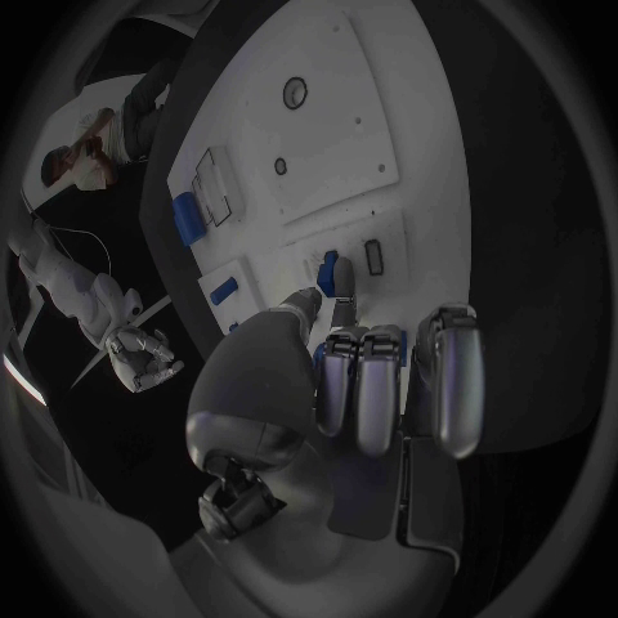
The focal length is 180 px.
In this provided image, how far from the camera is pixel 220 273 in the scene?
0.24 m

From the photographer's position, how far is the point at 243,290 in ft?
0.75

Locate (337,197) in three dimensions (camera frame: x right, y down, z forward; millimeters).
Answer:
(20, -69, 124)

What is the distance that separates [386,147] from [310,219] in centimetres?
8.1

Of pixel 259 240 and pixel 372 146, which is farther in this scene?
pixel 259 240

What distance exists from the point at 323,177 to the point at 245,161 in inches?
3.75

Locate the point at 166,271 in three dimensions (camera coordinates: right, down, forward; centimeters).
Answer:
(-49.8, -10.6, 47.8)

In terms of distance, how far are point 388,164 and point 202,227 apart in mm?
250

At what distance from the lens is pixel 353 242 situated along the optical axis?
13.5 centimetres

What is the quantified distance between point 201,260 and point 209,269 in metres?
0.02

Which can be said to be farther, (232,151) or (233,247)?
(233,247)

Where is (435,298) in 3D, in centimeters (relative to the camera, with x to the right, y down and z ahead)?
(10.3, -0.8, 12.6)

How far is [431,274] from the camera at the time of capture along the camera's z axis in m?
0.12

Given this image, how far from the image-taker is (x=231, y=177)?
0.16 meters

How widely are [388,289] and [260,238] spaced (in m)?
0.14

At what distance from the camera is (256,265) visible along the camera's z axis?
0.702 ft

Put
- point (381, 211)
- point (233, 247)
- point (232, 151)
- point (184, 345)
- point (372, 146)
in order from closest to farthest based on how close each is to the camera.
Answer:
1. point (372, 146)
2. point (381, 211)
3. point (232, 151)
4. point (233, 247)
5. point (184, 345)

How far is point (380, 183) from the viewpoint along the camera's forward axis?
10.5 centimetres

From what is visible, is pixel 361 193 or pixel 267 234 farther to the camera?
pixel 267 234

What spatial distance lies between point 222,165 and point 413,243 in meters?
0.20

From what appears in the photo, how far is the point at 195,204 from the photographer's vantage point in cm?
21.0

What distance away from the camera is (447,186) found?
0.288ft

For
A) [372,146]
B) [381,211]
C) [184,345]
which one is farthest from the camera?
[184,345]
